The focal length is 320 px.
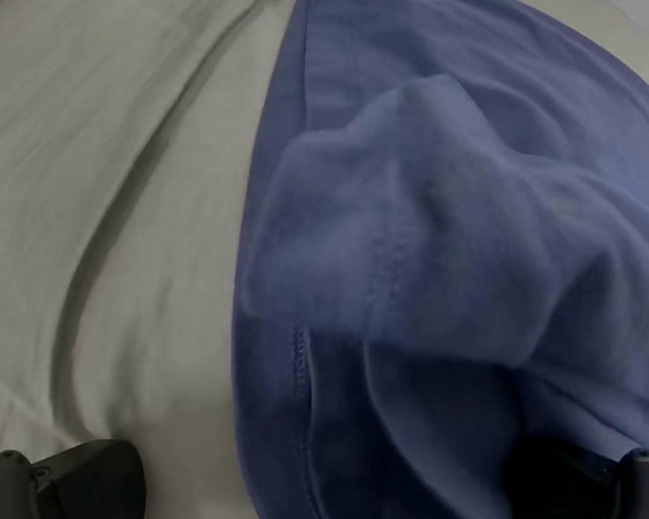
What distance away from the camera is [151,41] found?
0.329 feet

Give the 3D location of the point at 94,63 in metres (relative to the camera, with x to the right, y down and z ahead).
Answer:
(-0.092, -0.083, 0.096)

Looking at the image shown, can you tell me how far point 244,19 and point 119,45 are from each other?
5.3 centimetres

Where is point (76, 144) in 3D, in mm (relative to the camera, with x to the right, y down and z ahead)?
(-81, -40, 83)

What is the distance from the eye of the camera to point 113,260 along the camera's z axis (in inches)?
3.03

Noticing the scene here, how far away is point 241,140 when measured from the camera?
0.09 metres

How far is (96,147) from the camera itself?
84 mm

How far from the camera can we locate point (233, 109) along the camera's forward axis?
0.306 feet

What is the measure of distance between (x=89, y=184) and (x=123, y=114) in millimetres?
30

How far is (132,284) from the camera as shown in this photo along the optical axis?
76 millimetres

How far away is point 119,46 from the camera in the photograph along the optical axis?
0.10 meters

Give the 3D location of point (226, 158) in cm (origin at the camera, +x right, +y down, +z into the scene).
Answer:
(-2.7, -2.9, 8.6)

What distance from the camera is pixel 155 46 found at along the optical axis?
0.10 meters

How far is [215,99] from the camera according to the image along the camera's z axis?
9.6cm
